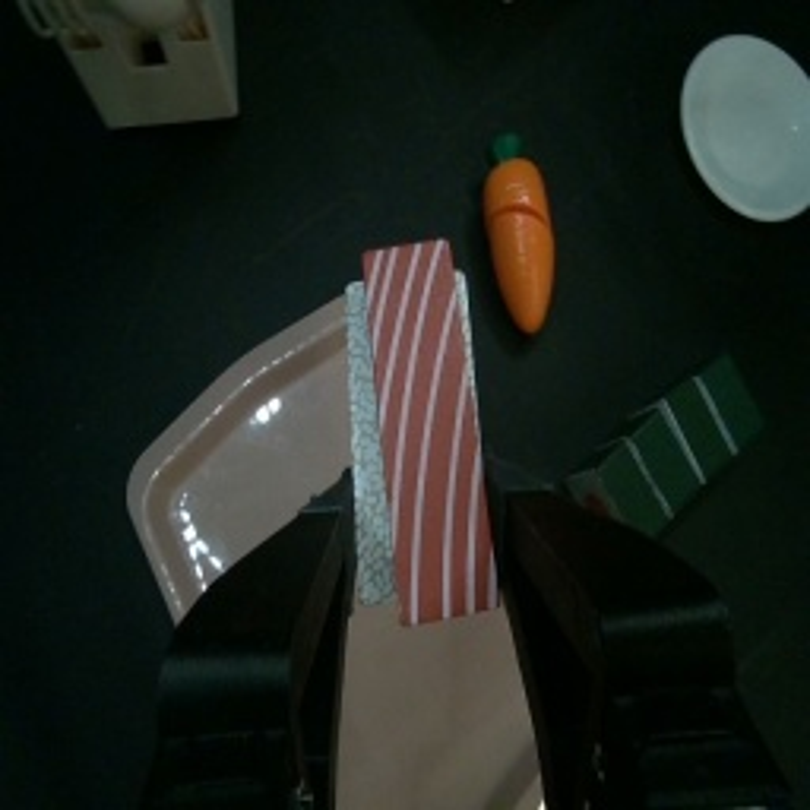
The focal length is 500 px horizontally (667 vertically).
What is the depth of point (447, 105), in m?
0.324
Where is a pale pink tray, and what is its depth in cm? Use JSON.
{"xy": [223, 476], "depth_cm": 27.2}
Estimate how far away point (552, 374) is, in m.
0.297
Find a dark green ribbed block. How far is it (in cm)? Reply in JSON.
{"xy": [669, 450], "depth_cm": 25.4}
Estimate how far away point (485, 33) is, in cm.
33.6
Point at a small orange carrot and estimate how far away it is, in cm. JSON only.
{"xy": [517, 242], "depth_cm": 27.6}
